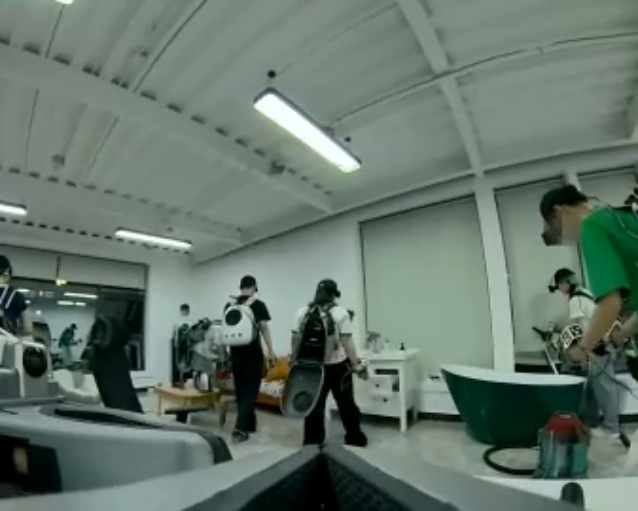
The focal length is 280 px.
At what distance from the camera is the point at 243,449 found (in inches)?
87.78

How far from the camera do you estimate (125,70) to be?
1765 millimetres

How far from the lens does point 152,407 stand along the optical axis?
3611mm

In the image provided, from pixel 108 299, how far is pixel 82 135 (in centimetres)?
368.9

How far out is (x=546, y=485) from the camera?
1.677 ft

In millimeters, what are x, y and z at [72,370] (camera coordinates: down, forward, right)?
(1817, 3808, -4325)

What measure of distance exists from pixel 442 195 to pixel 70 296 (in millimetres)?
6332

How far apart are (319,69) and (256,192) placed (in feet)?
6.672

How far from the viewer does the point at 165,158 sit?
2866mm

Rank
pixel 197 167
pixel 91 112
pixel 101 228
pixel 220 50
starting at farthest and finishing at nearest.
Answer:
1. pixel 101 228
2. pixel 197 167
3. pixel 91 112
4. pixel 220 50

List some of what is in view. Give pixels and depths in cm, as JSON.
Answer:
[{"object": "green tub", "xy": [519, 390], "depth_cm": 184.7}]

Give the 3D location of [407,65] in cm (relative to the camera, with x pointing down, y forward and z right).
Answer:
(-145.4, 196.6, 65.2)

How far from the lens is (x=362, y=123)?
2595mm

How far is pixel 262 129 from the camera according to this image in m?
2.648

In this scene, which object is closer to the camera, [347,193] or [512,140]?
[512,140]

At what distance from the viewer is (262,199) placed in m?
4.008

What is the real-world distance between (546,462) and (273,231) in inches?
171.41

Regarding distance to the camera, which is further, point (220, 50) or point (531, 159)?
point (531, 159)
